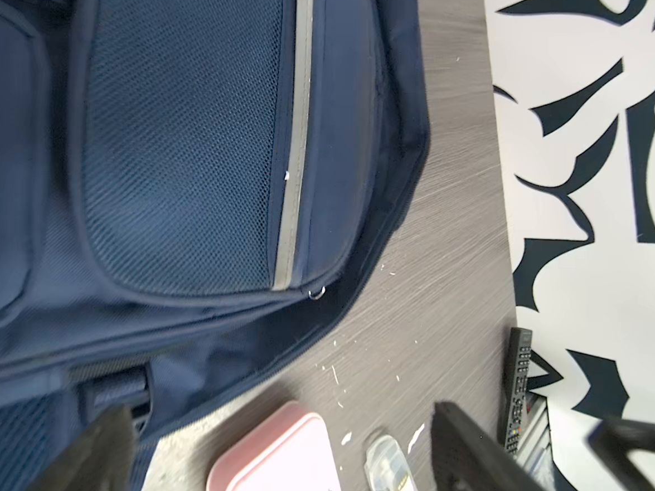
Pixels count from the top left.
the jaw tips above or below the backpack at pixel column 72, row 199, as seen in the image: Below
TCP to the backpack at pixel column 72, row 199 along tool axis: 7.2cm
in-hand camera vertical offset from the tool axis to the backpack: Up by 2.8cm
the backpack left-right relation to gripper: Left
